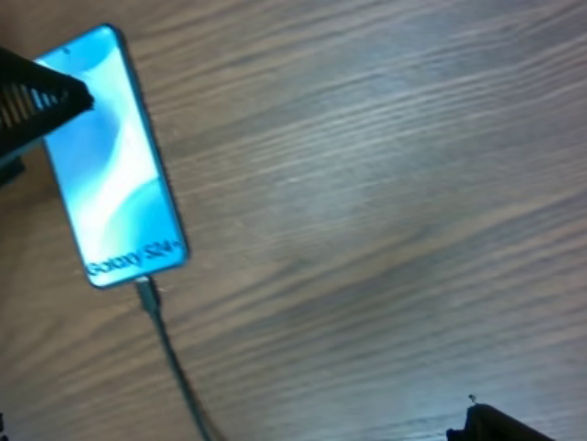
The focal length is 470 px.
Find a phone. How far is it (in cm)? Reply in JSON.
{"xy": [104, 152], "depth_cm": 30.1}
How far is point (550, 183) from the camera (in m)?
0.243
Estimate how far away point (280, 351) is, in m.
0.294
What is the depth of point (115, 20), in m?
0.295
